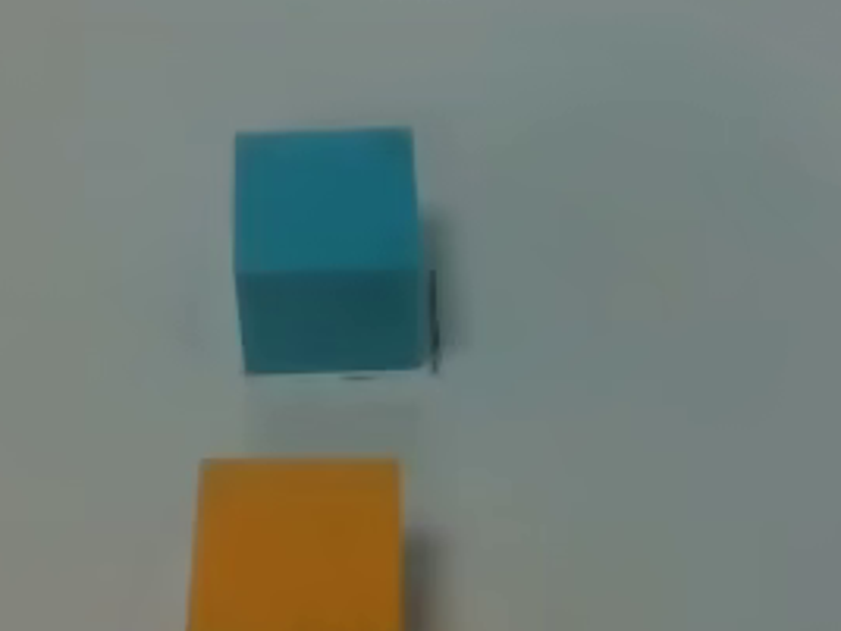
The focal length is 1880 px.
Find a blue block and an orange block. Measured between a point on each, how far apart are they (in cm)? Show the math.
Blue block: at (331, 230), depth: about 40.5 cm
Orange block: at (293, 535), depth: about 36.1 cm
Offset in the image plane: about 5.9 cm
Depth offset = 40.5 - 36.1 = 4.4 cm
Distance = sqrt(offset in the image plane^2 + depth offset^2) = sqrt(5.9^2 + 4.4^2) = 7.4 cm
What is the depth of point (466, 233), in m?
0.460
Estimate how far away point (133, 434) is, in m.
0.418
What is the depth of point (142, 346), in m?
0.433
